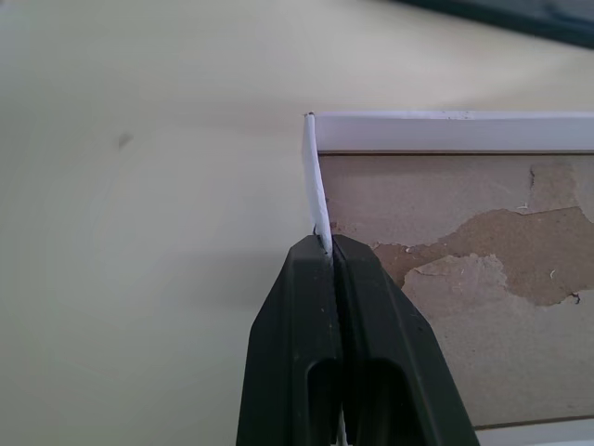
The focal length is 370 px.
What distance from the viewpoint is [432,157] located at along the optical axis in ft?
0.411

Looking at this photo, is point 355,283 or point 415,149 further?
point 415,149

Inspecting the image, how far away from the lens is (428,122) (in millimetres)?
117

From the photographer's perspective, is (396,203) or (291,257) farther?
(396,203)

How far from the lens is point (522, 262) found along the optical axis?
113mm

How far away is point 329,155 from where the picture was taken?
12.1 cm

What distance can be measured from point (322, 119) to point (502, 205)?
6.6cm

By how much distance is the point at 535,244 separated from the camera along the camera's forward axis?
116 millimetres

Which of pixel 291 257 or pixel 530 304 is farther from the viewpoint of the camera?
pixel 530 304

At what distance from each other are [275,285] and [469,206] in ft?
0.258

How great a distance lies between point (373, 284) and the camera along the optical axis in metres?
0.069

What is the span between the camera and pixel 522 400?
0.323 feet

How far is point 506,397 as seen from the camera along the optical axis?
0.322 ft

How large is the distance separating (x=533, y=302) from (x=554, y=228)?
0.094 feet

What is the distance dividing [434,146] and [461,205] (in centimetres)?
2.2

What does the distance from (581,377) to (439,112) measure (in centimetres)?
8.8

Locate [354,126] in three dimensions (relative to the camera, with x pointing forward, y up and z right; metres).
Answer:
(0.115, 0.030, 0.020)

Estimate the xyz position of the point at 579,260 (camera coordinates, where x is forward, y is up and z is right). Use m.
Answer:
(0.116, -0.012, 0.092)

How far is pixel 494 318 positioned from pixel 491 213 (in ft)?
0.113

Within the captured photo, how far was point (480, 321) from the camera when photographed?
104mm

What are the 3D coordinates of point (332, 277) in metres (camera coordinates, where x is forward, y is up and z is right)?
(0.074, -0.011, 0.008)
